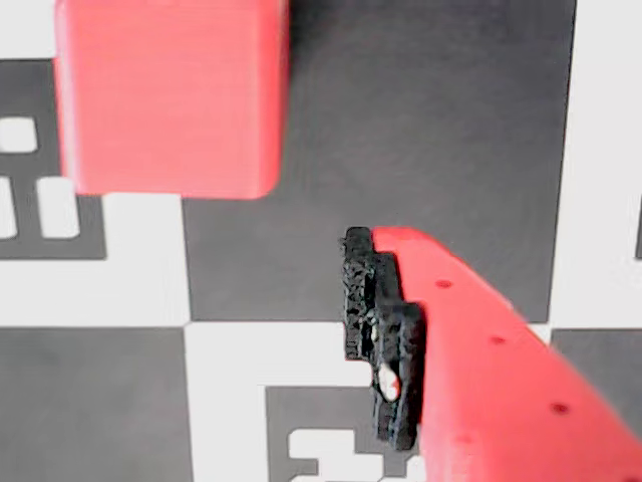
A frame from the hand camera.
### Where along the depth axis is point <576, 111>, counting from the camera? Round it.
Point <576, 111> sits about 16 cm away.

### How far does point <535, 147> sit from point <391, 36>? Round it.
It comes to 4 cm.

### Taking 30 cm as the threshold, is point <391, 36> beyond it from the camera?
No.

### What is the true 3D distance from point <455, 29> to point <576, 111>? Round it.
About 4 cm.

